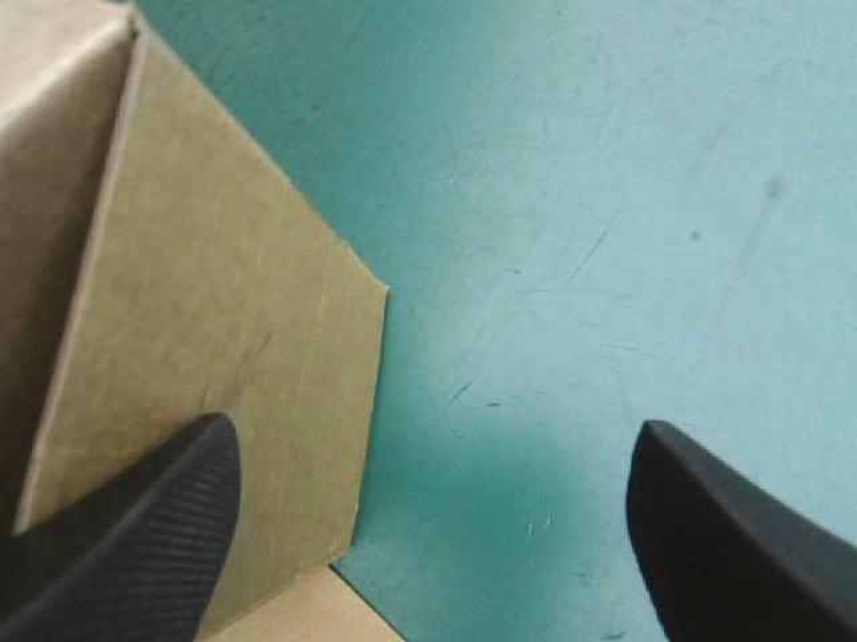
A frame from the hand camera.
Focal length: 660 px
How far should the hand move laterally to line up with the box at (x=201, y=323)? Give it in metres.
Just about 0.043 m to the left.

